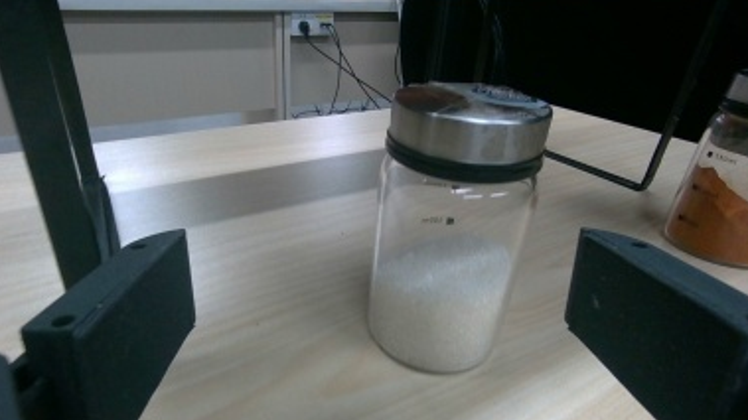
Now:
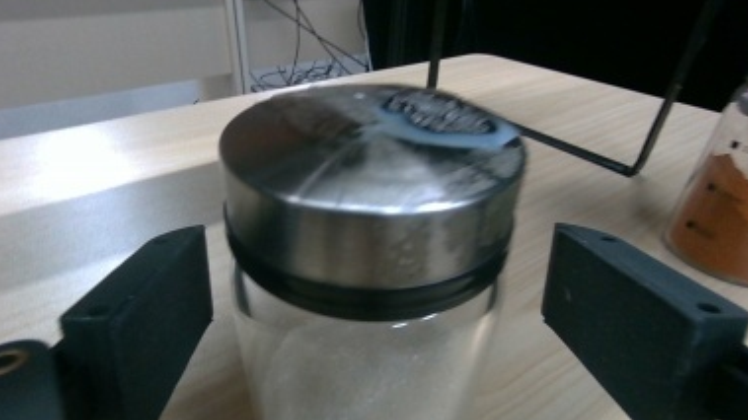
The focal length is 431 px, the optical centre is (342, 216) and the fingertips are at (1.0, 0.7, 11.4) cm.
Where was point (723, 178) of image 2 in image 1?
[704, 179]
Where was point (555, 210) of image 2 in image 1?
[573, 209]
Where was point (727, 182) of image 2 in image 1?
[707, 182]
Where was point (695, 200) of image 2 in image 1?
[684, 199]
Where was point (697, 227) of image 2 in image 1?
[686, 219]
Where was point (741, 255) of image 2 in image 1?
[720, 240]
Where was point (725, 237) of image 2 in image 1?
[706, 226]
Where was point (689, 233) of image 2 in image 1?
[681, 225]
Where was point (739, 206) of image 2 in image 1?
[716, 200]
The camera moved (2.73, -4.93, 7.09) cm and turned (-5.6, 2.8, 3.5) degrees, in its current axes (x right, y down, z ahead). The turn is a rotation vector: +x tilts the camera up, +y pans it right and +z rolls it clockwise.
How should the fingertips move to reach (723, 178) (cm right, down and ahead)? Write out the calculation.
Match in image 1: (704, 179)
Lens distortion: small
Corrected for the turn = (704, 179) rotated by (5.6, -2.8, -3.5) degrees = (671, 117)
Disparity in y = 117 − 178 = -61 px
Pixels from centre = 117 − 216 = -99 px
Depth = (focal length × move down − pixels from centre × move ahead) / disparity = (431 × (-4.93) − (-99) × 7.09) / (-61) = (-2124.83 − (-701.91)) / (-61) = -1422.92 / (-61) = 23.3 cm
Right of the camera ≈ 20.8 cm
Down from the camera ≈ -2.1 cm
From the fingertips = (right, down, depth) − fingertips = (20.8, -2.1, 23.3) − (1.0, 0.7, 11.4) = (19.8, -2.8, 11.9) cm
Between the fingers? no
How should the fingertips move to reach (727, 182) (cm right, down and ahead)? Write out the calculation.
Match in image 1: (707, 182)
Lens distortion: small
Corrected for the turn = (707, 182) rotated by (5.6, -2.8, -3.5) degrees = (673, 120)
Disparity in y = 120 − 182 = -62 px
Pixels from centre = 120 − 216 = -96 px
Depth = (focal length × move down − pixels from centre × move ahead) / disparity = (431 × (-4.93) − (-96) × 7.09) / (-62) = (-2124.83 − (-680.64)) / (-62) = -1444.19 / (-62) = 23.3 cm
Right of the camera ≈ 21.0 cm
Down from the camera ≈ -1.9 cm
From the fingertips = (right, down, depth) − fingertips = (21.0, -1.9, 23.3) − (1.0, 0.7, 11.4) = (20.0, -2.6, 11.9) cm
Between the fingers? no
